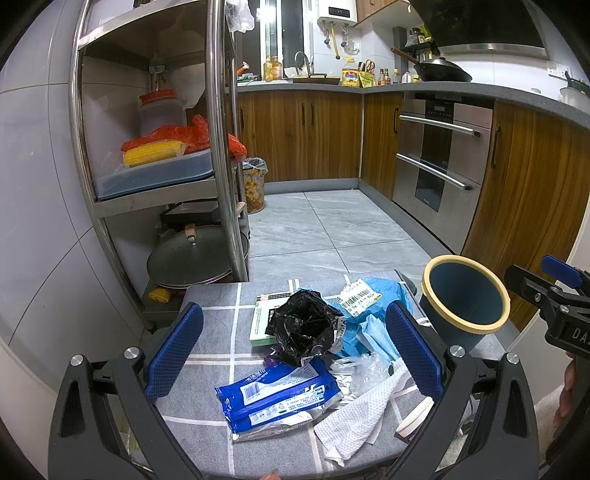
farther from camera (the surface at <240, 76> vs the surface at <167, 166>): the surface at <240, 76>
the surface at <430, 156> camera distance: 83.8 cm
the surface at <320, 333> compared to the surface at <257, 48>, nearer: the surface at <320, 333>
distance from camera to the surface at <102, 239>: 41.9 cm
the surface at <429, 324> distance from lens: 37.8 cm
